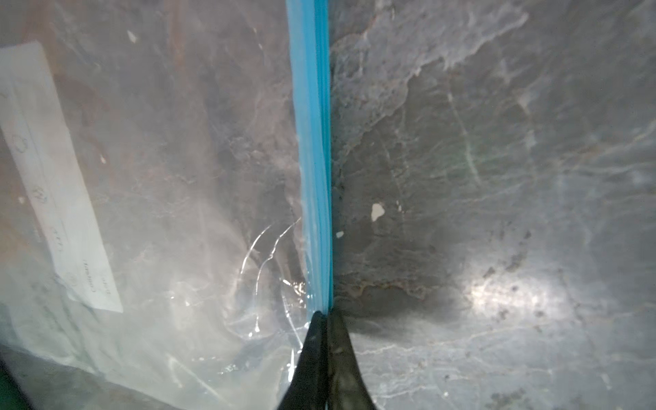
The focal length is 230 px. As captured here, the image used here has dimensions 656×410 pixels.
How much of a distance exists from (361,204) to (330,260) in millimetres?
23

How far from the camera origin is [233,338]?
115 mm

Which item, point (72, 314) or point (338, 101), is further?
point (72, 314)

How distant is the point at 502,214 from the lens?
0.219 ft

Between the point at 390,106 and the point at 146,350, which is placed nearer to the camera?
the point at 390,106

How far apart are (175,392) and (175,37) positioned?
185mm

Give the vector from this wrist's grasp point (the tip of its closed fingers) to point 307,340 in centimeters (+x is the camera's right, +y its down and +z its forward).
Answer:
(-0.7, -0.6, -1.9)

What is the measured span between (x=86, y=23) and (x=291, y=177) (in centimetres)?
10.3

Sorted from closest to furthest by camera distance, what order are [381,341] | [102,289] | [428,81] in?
[428,81], [381,341], [102,289]

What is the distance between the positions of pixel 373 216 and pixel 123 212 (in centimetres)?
12.4

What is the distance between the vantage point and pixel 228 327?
0.114 metres

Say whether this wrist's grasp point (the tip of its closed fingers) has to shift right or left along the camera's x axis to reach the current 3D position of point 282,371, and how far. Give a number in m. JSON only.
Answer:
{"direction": "left", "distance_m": 0.022}

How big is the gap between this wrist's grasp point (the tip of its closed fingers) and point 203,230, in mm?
66

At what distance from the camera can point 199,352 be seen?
126 mm

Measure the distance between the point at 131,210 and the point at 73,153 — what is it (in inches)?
1.58

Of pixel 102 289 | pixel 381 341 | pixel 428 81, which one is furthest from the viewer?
pixel 102 289

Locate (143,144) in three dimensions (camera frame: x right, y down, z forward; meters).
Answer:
(-0.080, -0.021, 0.100)

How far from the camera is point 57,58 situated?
0.333 feet

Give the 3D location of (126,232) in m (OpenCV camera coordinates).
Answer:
(-0.104, 0.018, 0.118)

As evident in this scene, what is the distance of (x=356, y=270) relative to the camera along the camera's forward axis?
8.5 cm

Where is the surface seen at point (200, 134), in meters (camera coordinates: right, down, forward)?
(-0.050, -0.023, 0.090)

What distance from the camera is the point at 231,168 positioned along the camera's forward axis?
0.090 meters

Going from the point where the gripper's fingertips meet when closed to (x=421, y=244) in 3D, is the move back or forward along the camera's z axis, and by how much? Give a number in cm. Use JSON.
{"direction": "back", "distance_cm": 1.9}

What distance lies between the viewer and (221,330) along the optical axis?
4.57 inches

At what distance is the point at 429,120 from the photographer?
0.217ft

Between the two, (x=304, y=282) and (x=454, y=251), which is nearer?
(x=454, y=251)

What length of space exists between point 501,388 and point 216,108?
0.139m
